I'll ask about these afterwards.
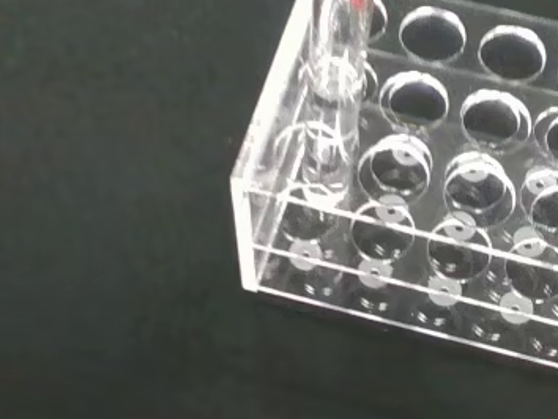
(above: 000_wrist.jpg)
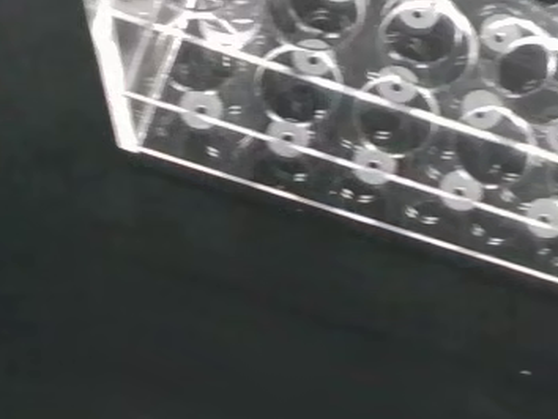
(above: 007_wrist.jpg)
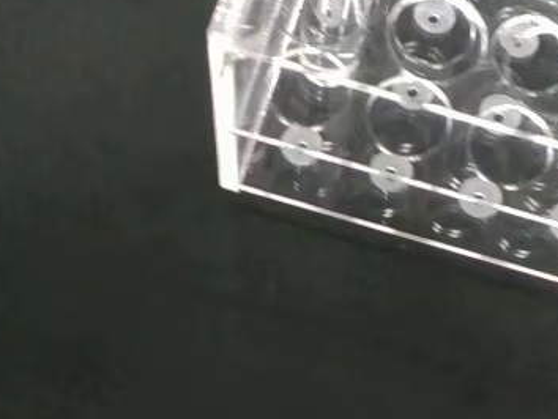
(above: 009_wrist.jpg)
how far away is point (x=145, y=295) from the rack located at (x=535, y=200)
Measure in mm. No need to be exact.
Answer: The distance is about 99 mm.
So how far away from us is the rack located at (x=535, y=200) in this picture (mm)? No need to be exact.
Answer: About 238 mm from the camera.
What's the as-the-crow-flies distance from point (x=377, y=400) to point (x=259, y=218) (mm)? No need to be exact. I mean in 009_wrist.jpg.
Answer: My estimate is 55 mm.
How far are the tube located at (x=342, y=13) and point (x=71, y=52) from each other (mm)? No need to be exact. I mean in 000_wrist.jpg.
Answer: Close to 152 mm.
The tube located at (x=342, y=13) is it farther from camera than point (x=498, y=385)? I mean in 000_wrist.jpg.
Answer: No
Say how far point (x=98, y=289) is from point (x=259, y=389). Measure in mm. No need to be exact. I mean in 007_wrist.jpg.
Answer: Just about 47 mm.
